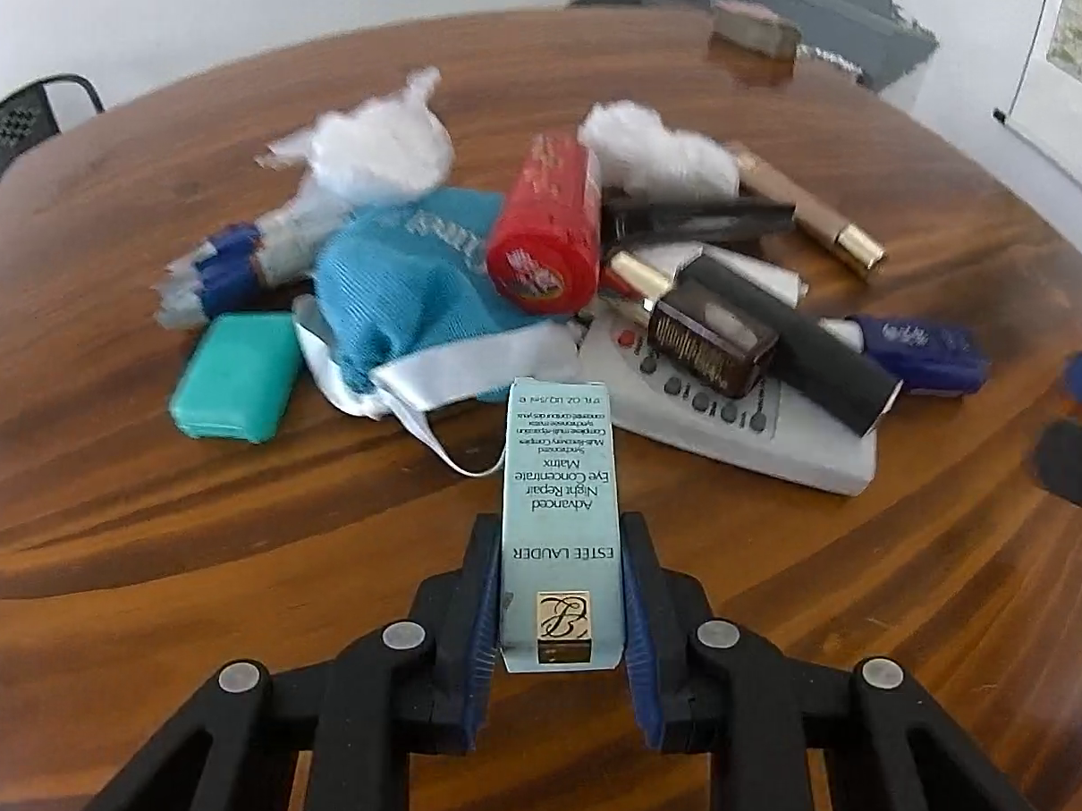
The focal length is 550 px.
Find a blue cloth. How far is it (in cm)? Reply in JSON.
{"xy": [401, 278], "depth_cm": 14.0}
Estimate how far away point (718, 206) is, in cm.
22.0
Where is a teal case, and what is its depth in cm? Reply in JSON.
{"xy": [241, 371], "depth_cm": 16.6}
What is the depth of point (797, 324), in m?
0.159
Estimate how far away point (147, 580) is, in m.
0.129
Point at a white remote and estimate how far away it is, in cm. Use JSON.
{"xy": [778, 432], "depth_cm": 15.6}
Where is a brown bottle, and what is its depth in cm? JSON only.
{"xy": [694, 327], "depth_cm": 15.6}
